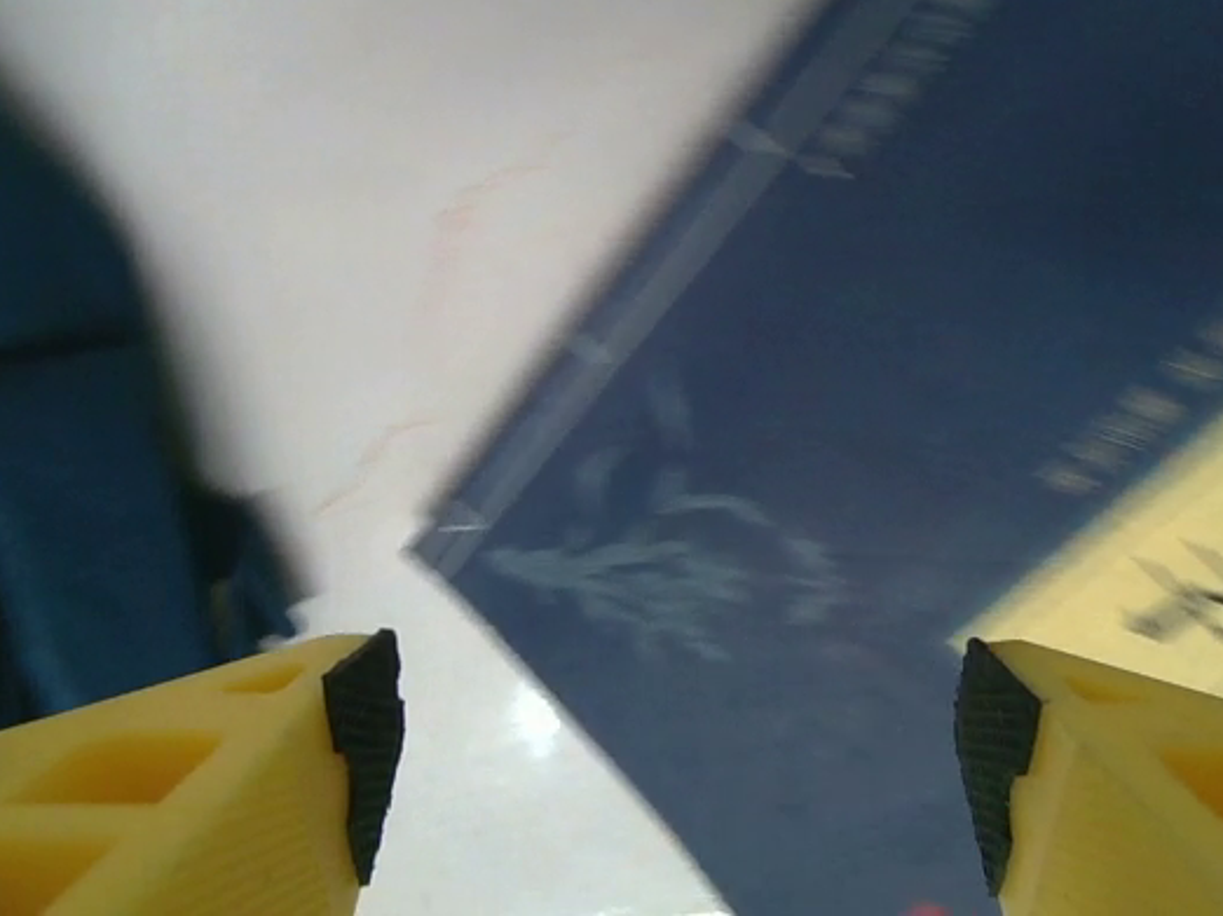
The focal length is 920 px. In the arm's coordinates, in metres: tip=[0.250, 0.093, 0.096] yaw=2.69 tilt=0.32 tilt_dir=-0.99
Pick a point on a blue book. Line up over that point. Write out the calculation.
Blue book: at (1017, 331)
Going straight down, the gripper lands at: (792, 435)
Offset right in the image: about 0.034 m
Offset up in the image: about 0.022 m
Image right, in the arm's axes = (cos(yaw), sin(yaw)) = (cos(2.69), sin(2.69)) = (-0.900, 0.436)
Image up, in the arm's axes = (-sin(yaw), cos(yaw)) = (-0.436, -0.900)
Move = offset right * image right + offset up * image up = 0.034 * (-0.900, 0.436) + 0.022 * (-0.436, -0.900) = (-0.040, -0.005) m
Target = tip + move = (0.250, 0.093) + (-0.040, -0.005) = (0.210, 0.088) m
Length of the move = sqrt((-0.040)^2 + (-0.005)^2) = 0.040 m
Lined up already (within 0.02 m)? 0.040 >= 0.02, so no
